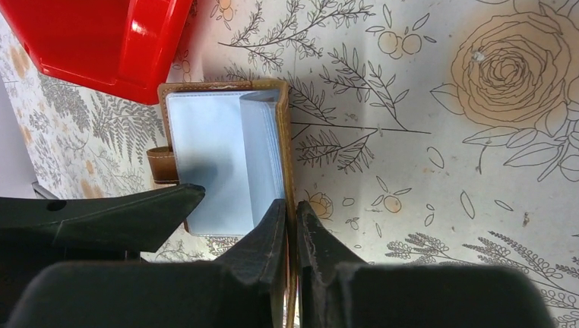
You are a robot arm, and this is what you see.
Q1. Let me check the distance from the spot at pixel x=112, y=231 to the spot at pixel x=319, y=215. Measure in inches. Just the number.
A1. 4.7

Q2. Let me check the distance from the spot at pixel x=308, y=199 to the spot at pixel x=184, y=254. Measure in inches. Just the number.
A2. 7.4

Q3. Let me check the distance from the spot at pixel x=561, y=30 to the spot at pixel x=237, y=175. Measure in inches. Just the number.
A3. 6.2

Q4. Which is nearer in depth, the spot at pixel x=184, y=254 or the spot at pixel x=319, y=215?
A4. spot at pixel x=319, y=215

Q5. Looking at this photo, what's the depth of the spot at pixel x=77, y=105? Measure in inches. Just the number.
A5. 15.1

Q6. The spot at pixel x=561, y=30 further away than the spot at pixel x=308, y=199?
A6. no

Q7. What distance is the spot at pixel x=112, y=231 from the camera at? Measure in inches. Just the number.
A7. 7.4

